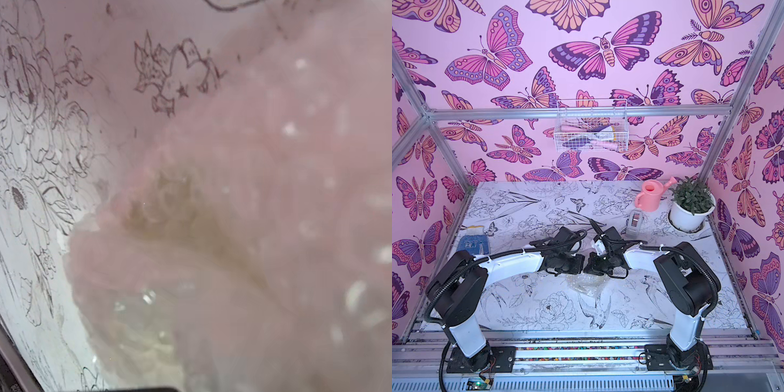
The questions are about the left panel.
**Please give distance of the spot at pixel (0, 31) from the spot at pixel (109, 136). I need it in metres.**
~0.118 metres

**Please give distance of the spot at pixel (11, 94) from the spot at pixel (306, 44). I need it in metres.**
~0.204 metres

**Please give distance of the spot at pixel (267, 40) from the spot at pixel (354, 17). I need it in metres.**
~0.022 metres

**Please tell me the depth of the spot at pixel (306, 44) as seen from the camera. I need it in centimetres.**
~7.9 centimetres

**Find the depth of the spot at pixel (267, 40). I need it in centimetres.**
~8.7 centimetres

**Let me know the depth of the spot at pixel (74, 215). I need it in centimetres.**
~20.0 centimetres

